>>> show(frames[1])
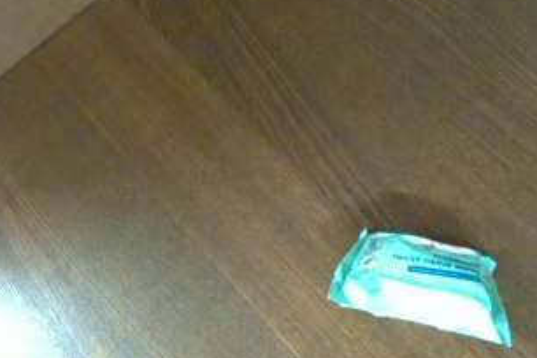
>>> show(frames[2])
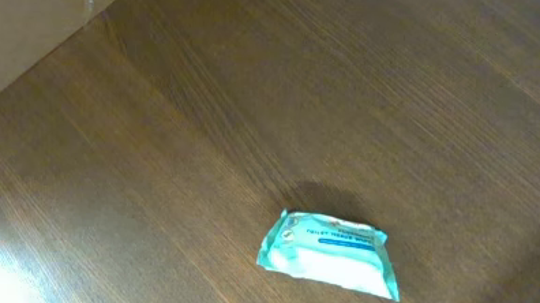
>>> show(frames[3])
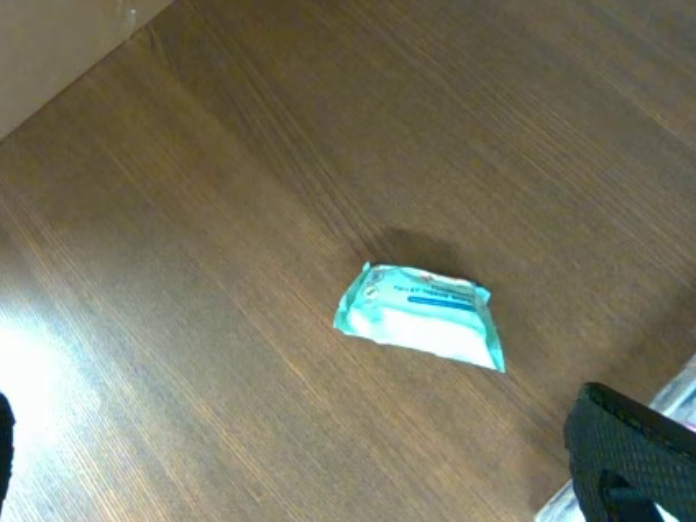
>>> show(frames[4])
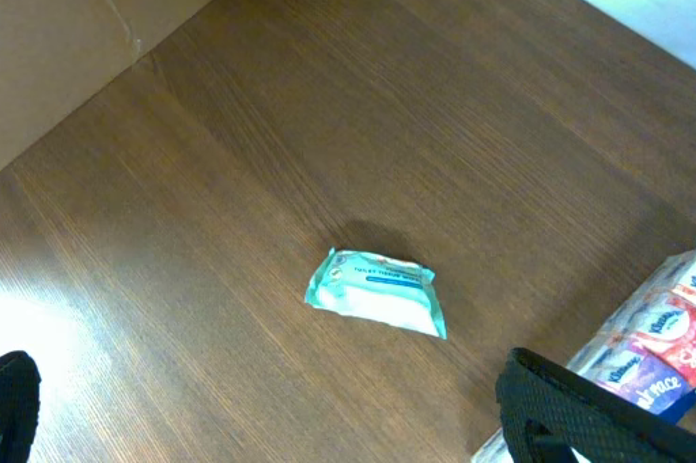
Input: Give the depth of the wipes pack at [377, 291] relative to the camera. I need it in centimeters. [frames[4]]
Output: Roughly 38.6 cm from the viewpoint.
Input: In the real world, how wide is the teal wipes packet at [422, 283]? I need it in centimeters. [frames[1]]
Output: 6.0 cm
